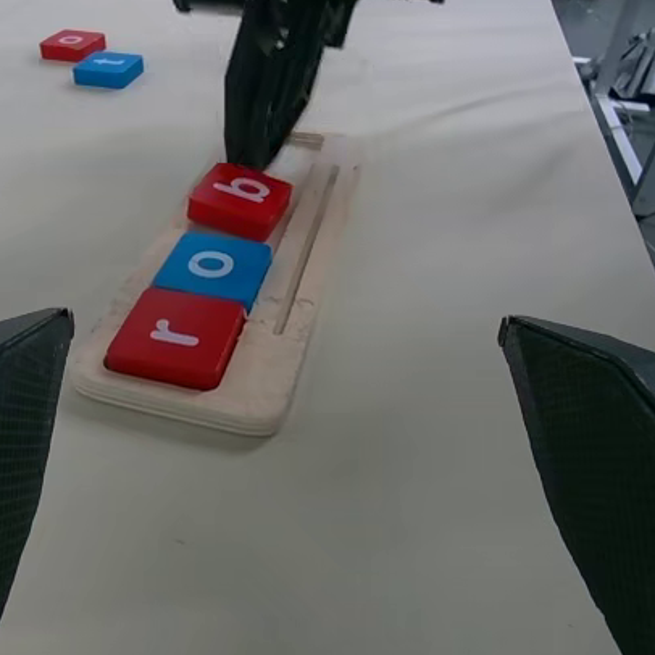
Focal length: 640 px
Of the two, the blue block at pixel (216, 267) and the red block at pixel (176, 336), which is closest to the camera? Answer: the red block
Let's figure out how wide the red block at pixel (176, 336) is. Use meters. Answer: around 0.034 meters
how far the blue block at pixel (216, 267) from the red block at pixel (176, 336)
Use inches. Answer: around 1.5 inches
